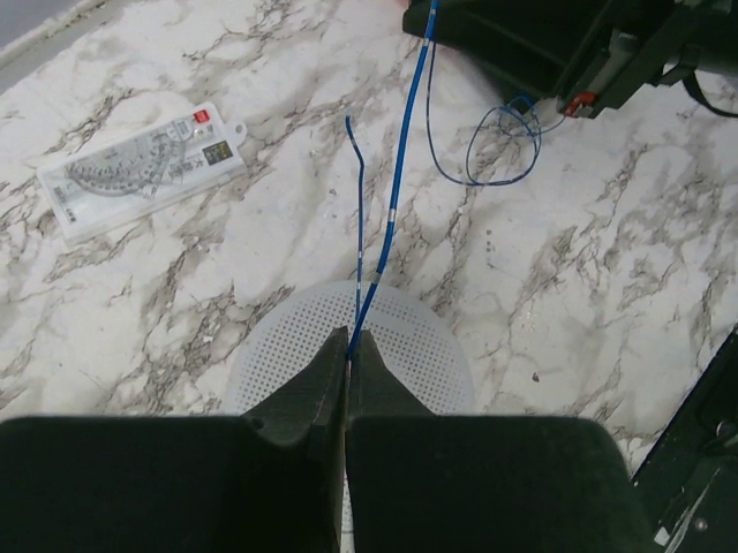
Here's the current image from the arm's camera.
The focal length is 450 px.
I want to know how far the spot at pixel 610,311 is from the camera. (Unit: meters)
0.480
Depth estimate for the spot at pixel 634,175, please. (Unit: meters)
0.513
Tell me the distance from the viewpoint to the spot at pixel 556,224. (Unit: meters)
0.488
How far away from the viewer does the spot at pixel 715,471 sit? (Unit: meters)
0.464
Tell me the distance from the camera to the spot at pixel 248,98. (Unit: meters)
0.461
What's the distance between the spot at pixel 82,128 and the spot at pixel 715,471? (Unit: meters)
0.724
